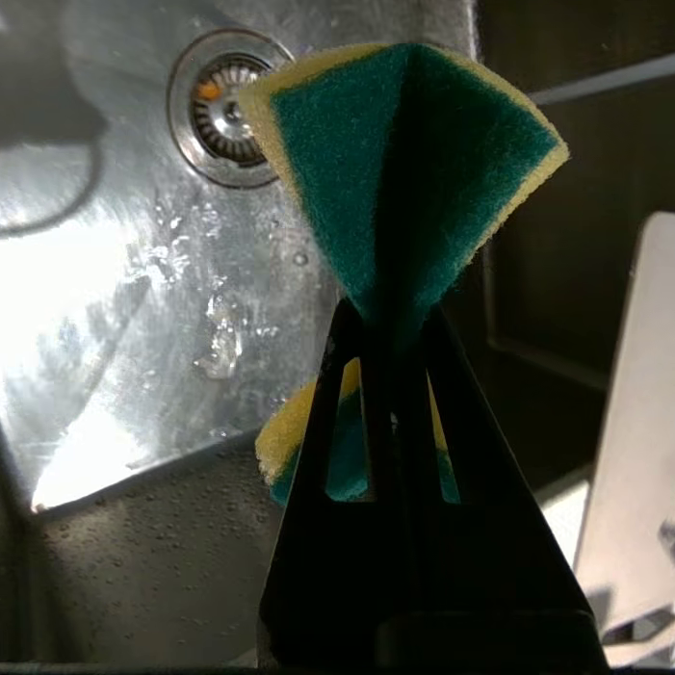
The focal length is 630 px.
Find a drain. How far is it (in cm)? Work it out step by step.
Position in the image: (230, 57)
Endpoints: (215, 181), (235, 29)
Apparent span = √((235 - 215)² + (181 - 29)²) = 153 px
True span ≈ 11.4 cm
Distance from the camera = focal length · true span / apparent span = 630 · 11.4 / 153 = 46.9 cm
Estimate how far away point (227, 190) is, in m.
0.491
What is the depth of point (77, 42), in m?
0.416
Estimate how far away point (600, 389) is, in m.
0.550
